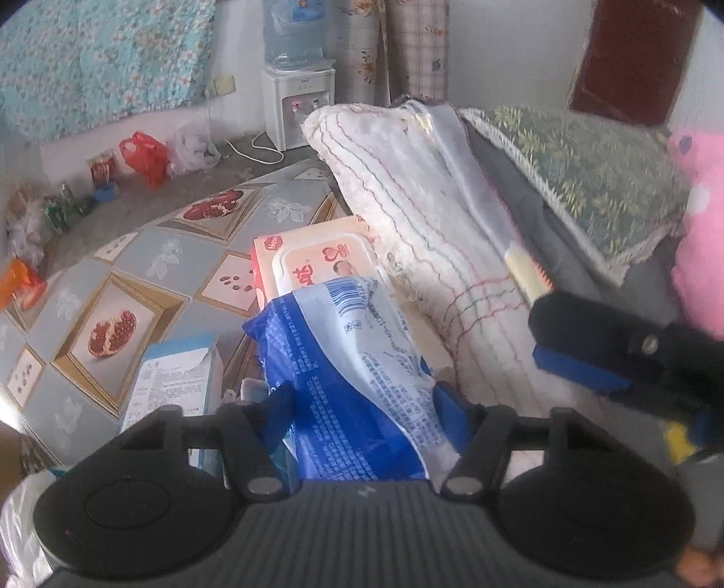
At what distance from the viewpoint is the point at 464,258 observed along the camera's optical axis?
24.3 centimetres

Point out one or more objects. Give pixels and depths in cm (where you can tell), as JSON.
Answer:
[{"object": "white blanket", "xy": [421, 217], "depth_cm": 26.5}, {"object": "pink wipes pack", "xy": [312, 263], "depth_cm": 25.7}, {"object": "torn carton", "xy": [177, 376]}, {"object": "blue-and-white soft pack", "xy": [349, 362]}]

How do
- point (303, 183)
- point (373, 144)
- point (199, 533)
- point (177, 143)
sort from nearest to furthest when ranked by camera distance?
point (199, 533), point (373, 144), point (303, 183), point (177, 143)

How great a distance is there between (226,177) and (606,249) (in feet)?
4.530

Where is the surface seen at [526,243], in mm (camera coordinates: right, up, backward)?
(148, 65, -294)

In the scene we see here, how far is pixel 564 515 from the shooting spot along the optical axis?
0.049 metres

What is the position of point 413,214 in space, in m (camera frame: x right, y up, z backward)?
(0.036, 0.079, -0.267)

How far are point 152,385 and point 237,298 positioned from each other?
11.9 cm

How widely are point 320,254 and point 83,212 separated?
1.608 meters

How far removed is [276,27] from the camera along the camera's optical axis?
966 mm

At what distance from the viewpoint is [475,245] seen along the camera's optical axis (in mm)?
255

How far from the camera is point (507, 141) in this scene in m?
0.380

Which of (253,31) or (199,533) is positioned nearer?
(199,533)

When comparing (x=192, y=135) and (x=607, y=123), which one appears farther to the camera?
(x=192, y=135)

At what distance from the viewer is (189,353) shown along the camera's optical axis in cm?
23.8

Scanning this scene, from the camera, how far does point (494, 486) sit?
0.204ft

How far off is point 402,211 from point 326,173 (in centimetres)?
21.7

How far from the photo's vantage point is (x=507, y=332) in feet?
0.712
